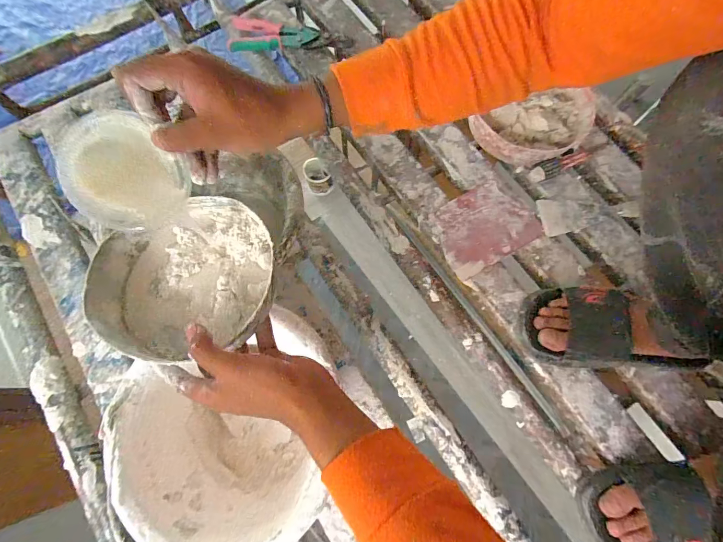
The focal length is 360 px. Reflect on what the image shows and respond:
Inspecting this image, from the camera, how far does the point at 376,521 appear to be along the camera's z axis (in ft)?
0.757

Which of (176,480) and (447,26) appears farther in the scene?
(176,480)

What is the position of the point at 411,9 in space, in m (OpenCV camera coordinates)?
(0.106, -0.557, 0.770)

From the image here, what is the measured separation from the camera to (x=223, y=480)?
0.460 m

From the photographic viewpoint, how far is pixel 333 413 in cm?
27.8

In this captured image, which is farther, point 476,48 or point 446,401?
point 446,401

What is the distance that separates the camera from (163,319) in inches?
14.32

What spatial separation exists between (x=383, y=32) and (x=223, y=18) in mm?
359

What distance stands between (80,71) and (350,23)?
625 mm

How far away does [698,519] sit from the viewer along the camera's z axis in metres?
0.440

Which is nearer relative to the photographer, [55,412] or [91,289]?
[91,289]

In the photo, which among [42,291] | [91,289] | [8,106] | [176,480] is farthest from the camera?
[8,106]

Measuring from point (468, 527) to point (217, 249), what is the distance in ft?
1.043

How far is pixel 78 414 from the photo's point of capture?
0.548 meters

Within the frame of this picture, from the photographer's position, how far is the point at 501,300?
22.65 inches

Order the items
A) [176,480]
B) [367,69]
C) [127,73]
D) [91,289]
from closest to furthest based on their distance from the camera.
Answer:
[127,73] → [367,69] → [91,289] → [176,480]

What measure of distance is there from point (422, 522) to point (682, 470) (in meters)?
0.468

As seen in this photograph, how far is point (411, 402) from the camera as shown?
0.541m

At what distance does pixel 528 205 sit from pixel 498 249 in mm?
103

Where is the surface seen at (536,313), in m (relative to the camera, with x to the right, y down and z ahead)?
(0.264, 0.064, 0.546)

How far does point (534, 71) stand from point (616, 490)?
1.720ft

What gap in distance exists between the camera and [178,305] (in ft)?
1.215

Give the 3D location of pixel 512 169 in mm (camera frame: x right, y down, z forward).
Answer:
(277, -187, 666)
